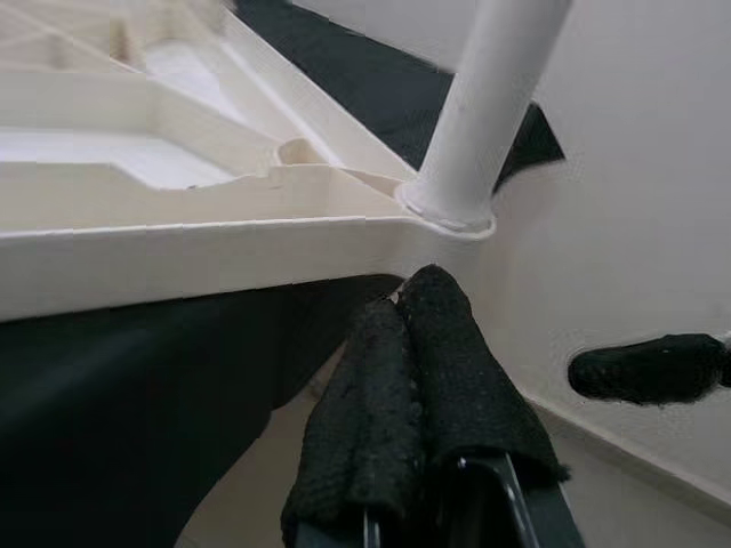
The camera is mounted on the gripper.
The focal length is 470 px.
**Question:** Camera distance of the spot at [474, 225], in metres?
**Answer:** 0.220 m

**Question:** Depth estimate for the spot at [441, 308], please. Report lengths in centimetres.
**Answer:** 8.0 cm

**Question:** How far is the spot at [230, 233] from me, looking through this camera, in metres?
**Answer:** 0.183 m

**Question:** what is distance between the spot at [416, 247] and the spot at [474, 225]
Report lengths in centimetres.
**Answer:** 3.0 cm

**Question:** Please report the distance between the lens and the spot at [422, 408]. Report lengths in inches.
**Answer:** 2.4 in

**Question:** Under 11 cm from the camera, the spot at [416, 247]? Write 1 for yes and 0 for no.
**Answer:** 0

